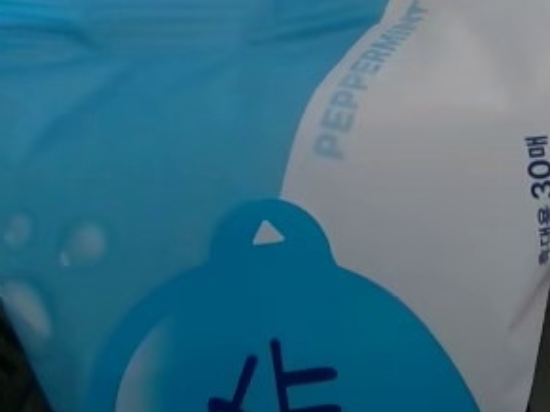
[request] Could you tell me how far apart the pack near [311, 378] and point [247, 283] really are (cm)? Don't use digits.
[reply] One centimetre
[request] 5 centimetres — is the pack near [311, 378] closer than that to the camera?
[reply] Nope
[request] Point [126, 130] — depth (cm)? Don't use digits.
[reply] Seven centimetres
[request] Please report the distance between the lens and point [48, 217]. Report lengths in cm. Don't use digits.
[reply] Eight centimetres
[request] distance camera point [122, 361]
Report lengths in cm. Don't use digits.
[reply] Eight centimetres
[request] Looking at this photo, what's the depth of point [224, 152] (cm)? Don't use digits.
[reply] Seven centimetres
